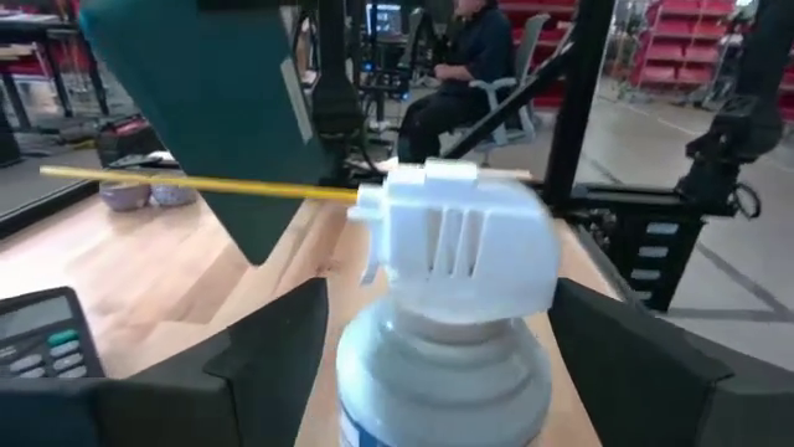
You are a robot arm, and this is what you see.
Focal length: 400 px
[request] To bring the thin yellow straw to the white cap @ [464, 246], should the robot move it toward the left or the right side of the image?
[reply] right
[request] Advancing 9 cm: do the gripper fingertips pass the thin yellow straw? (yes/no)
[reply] No
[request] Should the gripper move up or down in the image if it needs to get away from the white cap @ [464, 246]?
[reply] down
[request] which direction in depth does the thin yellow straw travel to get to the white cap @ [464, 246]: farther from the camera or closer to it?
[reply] closer
